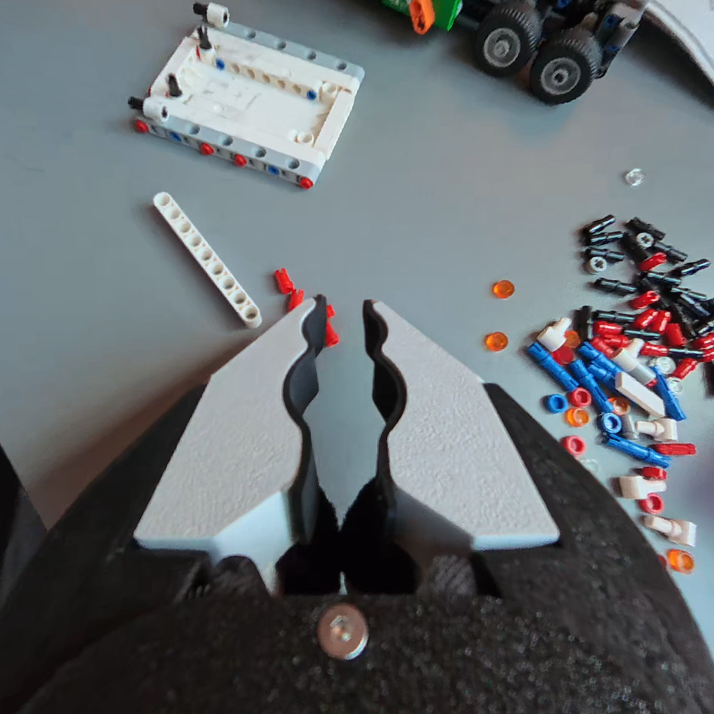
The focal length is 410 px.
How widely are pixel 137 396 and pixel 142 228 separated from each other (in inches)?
2.91

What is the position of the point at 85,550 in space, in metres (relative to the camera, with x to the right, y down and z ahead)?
(-0.041, 0.029, 0.062)

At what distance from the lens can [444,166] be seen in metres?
0.200

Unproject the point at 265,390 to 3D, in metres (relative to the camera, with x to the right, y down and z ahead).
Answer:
(-0.021, 0.007, 0.093)

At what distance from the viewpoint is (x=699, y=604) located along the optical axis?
15.5 centimetres

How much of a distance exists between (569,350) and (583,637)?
141mm

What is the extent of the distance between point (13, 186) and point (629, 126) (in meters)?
0.301

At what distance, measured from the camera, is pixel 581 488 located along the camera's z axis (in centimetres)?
7.3

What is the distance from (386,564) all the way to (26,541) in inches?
9.52

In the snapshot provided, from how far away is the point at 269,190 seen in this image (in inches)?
7.36

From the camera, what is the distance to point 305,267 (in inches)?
7.01

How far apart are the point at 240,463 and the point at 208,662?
0.033 meters

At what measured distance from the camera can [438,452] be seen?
0.258 feet

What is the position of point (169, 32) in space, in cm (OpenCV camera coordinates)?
(-9.7, -16.7, 20.6)

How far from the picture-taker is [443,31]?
225mm

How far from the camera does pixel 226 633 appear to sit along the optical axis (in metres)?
0.050

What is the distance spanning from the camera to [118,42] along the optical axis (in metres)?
0.202
